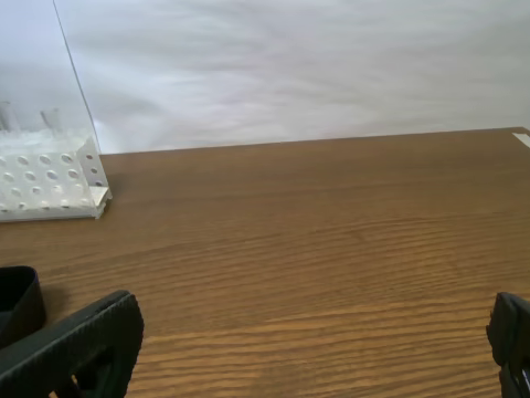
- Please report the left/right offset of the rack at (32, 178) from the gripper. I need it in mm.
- 336 mm left.
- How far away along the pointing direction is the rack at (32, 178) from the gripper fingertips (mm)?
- About 260 mm.
